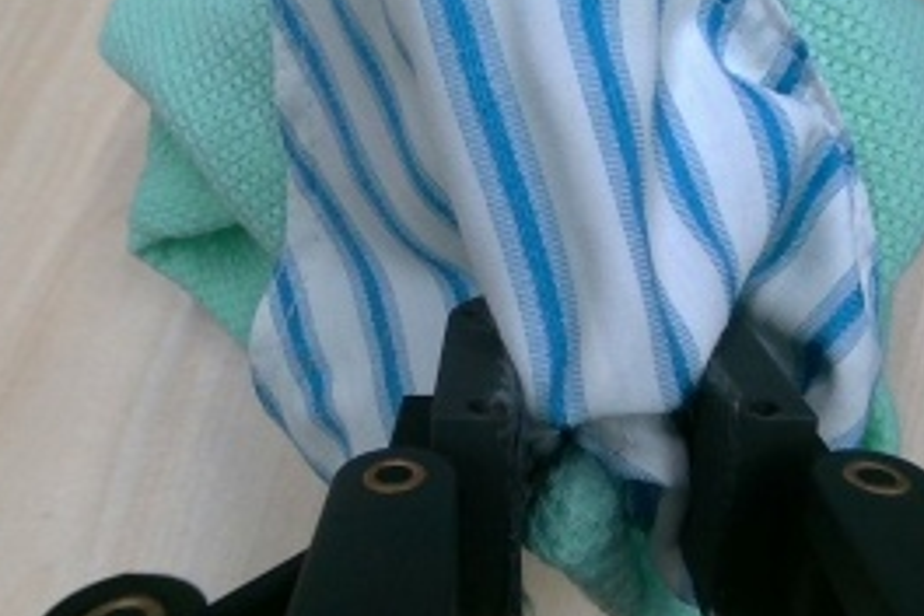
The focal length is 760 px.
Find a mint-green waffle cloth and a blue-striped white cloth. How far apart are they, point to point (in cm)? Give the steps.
Mint-green waffle cloth: pixel (190, 29), depth ≈ 12.3 cm
Blue-striped white cloth: pixel (561, 124), depth ≈ 7.8 cm
Gap across the image ≈ 6.4 cm
Depth gap = 12.3 - 7.8 = 4.5 cm
Straight-line distance = sqrt(gap across the image^2 + depth gap^2) = sqrt(6.4^2 + 4.5^2) = 7.8 cm
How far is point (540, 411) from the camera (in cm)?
8.6
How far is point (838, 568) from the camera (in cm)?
6.4
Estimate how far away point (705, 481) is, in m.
0.083
